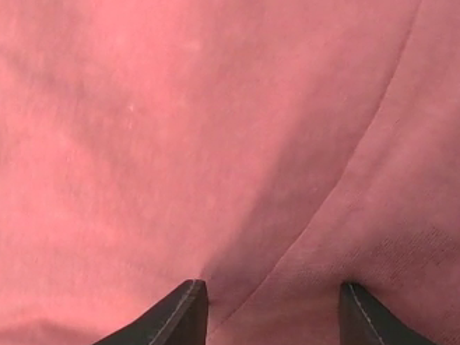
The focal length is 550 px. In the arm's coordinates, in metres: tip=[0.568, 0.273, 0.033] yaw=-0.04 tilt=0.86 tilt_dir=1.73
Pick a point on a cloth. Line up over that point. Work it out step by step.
Cloth: at (181, 62)
Spot straight below the gripper: (275, 291)
Offset right in the picture ≈ -0.027 m
Offset up in the picture ≈ 0.065 m
Picture right, in the arm's axes = (cos(yaw), sin(yaw)) = (cos(-0.04), sin(-0.04)) = (0.999, -0.040)
Picture up, in the arm's axes = (-sin(yaw), cos(yaw)) = (0.040, 0.999)
Move = offset right × picture right + offset up × picture up = -0.027 × (0.999, -0.040) + 0.065 × (0.040, 0.999) = (-0.024, 0.066) m
Goal = tip + move = (0.568, 0.273) + (-0.024, 0.066) = (0.544, 0.339) m
Length of the move = √((-0.024)² + 0.066²) = 0.070 m
Lined up before the move (within 0.02 m)? 0.070 ≥ 0.02, so no
